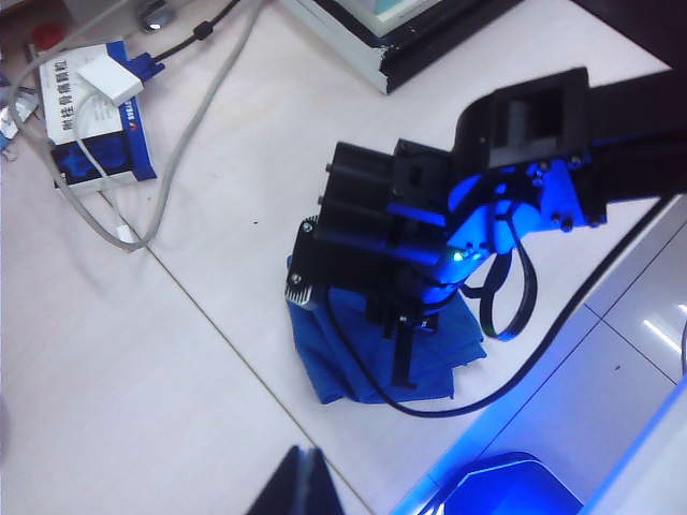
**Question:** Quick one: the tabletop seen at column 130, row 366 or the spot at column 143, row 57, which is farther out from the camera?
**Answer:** Farther: the spot at column 143, row 57

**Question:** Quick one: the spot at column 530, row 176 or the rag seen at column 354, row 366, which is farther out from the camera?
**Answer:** Farther: the rag seen at column 354, row 366

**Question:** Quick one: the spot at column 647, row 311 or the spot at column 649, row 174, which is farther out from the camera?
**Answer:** Farther: the spot at column 647, row 311

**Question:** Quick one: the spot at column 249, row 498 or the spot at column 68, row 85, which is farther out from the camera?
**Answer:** Farther: the spot at column 68, row 85

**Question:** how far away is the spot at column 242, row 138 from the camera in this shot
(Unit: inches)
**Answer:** It's roughly 22.1 inches from the lens.

